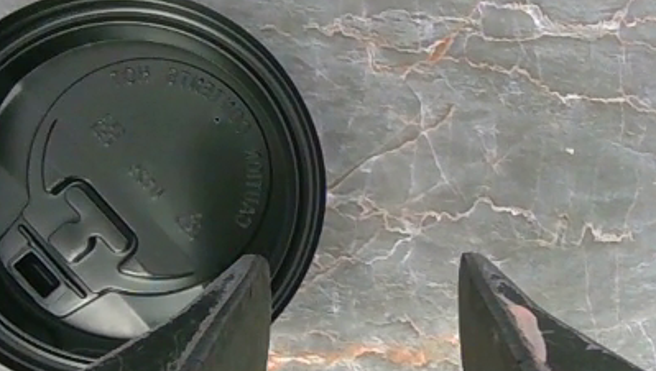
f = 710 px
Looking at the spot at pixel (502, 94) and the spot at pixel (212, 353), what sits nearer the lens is the spot at pixel (212, 353).
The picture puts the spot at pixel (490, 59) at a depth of 205 mm.
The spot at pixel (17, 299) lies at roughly 181 mm from the camera.
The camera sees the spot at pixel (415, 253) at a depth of 206 mm.
